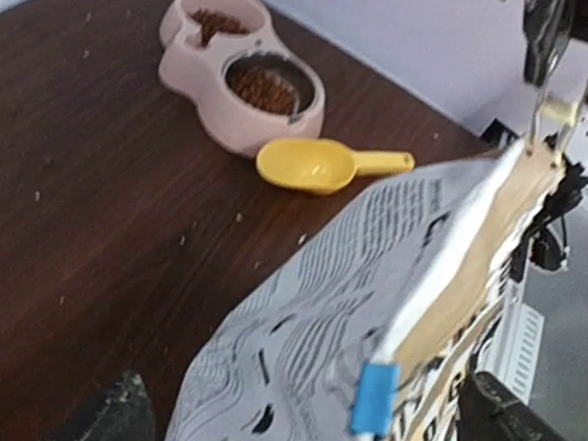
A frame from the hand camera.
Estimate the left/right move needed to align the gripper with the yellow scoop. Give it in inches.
0.6 to the right

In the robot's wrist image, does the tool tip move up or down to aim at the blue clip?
down

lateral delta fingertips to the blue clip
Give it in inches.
0.8 to the right

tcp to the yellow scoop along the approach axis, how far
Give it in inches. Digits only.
15.6

